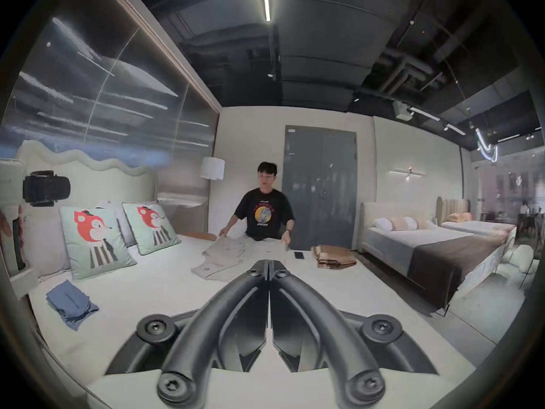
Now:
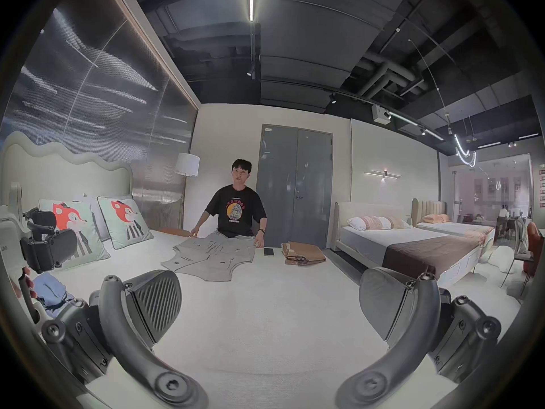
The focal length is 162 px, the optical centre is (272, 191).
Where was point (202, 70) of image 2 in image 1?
[220, 74]
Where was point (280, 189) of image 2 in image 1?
[305, 191]
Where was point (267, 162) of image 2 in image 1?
[291, 163]
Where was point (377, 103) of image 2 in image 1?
[398, 99]
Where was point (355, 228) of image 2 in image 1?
[381, 229]
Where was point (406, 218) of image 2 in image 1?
[431, 217]
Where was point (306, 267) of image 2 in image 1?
[338, 271]
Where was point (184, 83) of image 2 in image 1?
[204, 88]
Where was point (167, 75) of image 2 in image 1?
[187, 80]
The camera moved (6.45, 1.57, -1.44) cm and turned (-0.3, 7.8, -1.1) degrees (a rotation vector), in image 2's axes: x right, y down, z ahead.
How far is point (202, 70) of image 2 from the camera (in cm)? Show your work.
Same point in image 1: (220, 74)
Lens distortion: too large to triangulate
Estimated depth ≈ 284.2 cm
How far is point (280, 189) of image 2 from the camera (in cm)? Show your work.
Same point in image 1: (305, 191)
Lens distortion: small
Without the rotation = (305, 191) rotated by (0.3, -7.8, 1.1) degrees = (283, 191)
Shift in x = 283 − 280 = 3 px, too small to triangulate
Estimated depth ≈ 298.4 cm
